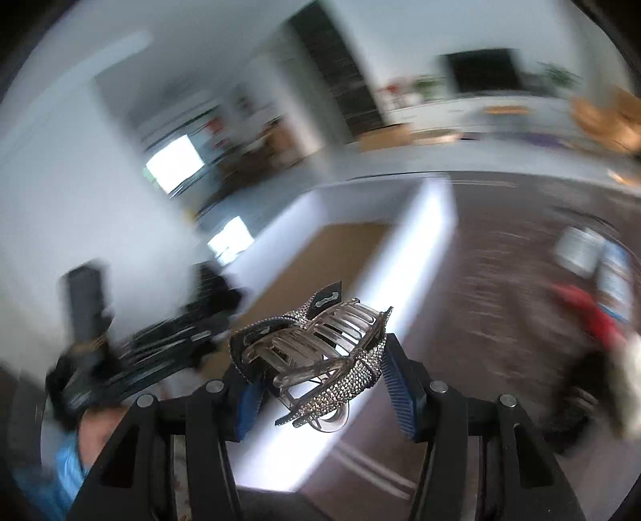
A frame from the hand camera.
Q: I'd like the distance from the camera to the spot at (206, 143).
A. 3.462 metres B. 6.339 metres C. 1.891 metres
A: A
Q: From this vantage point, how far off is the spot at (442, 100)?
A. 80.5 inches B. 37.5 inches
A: A
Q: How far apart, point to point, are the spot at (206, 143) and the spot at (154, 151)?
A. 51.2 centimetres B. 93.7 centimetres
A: B
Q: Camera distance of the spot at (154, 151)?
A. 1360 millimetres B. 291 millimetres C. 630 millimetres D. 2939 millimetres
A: D
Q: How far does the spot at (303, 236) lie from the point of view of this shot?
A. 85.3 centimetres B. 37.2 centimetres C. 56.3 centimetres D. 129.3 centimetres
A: C
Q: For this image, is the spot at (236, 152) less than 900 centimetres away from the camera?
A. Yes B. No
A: A
